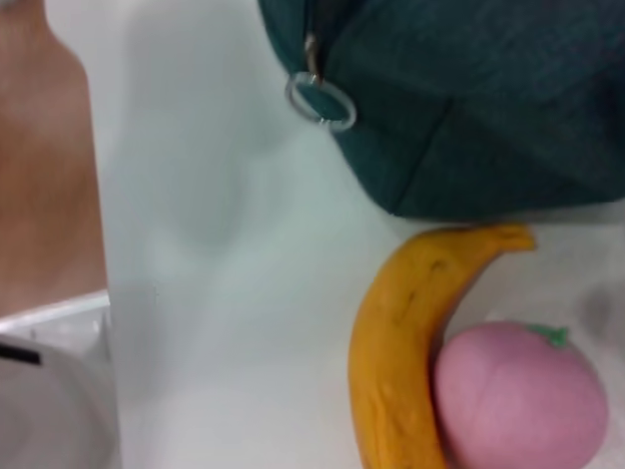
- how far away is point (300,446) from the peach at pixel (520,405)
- The distance is about 10.8 cm.
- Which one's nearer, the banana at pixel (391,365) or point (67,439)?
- The banana at pixel (391,365) sits closer.
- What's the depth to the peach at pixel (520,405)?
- 22.6 cm from the camera.
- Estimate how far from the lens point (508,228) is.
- 28.4 cm.
